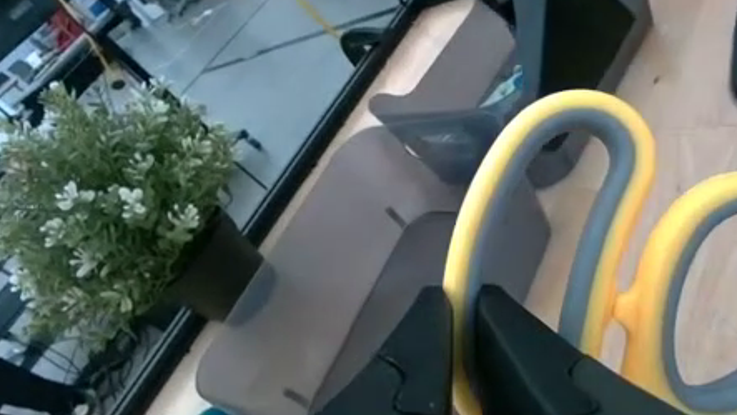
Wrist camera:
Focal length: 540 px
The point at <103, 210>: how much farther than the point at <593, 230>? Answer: It's 24.6 centimeters farther away.
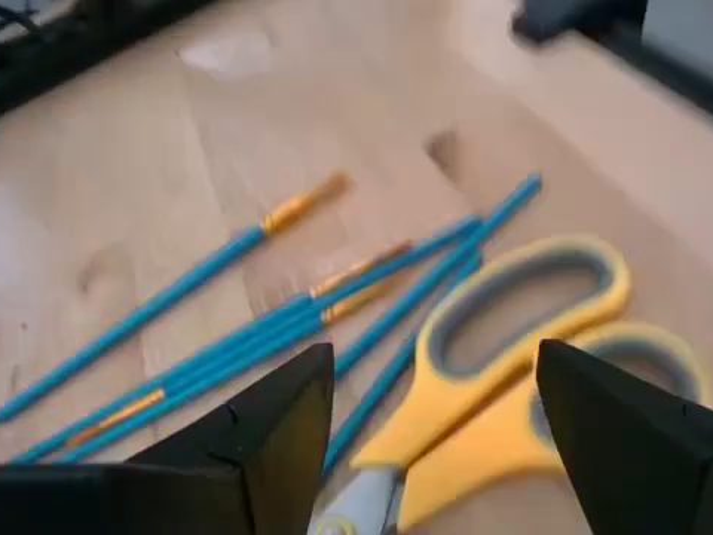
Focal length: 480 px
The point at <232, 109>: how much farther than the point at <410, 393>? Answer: It's 13.4 centimeters farther away.
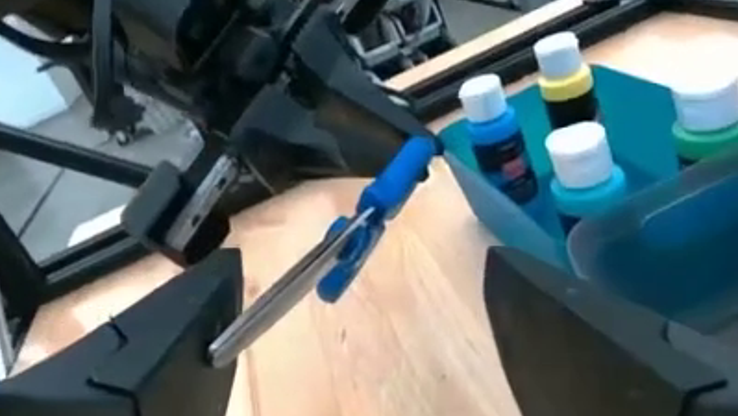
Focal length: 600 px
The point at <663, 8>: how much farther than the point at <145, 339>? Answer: It's 57.2 centimeters farther away.
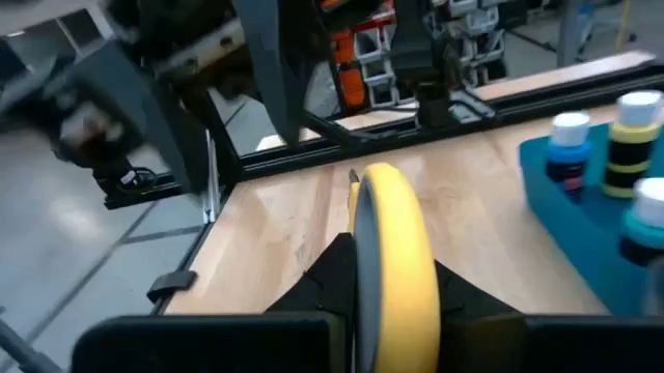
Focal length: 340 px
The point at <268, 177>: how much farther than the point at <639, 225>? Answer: It's 37.5 centimeters farther away.
